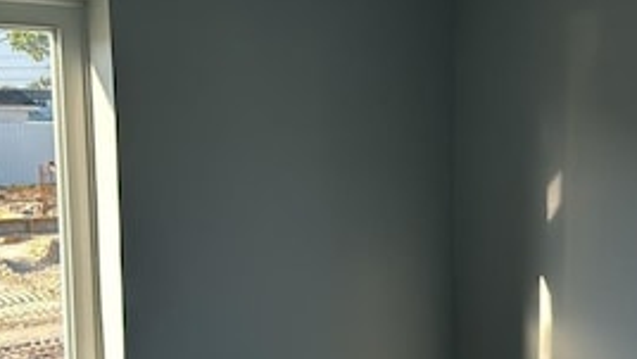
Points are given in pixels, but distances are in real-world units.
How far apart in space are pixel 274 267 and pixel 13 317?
0.82 meters

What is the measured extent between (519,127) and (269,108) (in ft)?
2.85

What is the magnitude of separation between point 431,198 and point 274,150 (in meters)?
0.70

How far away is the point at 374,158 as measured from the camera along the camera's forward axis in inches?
149

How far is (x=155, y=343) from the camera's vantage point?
3.30 meters

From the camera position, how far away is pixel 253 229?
3494mm

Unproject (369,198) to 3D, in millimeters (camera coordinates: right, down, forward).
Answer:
(180, 67, 3770)

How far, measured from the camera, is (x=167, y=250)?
3.31 metres

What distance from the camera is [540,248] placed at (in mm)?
3644

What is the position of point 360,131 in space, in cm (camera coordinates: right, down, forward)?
(15, -16, 374)

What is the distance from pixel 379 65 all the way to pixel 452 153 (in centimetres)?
45

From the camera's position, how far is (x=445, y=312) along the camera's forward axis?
13.1ft

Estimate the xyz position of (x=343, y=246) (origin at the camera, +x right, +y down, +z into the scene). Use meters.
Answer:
(0.09, 0.23, 3.71)

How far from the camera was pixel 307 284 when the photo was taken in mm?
3629

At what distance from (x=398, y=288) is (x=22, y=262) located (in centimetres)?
131

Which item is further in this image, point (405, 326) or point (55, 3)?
point (405, 326)

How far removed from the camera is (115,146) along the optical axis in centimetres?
320

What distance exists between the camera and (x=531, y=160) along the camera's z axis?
367 centimetres

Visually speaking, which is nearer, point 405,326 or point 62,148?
point 62,148

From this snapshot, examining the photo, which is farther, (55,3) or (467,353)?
(467,353)

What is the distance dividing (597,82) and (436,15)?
0.72 metres
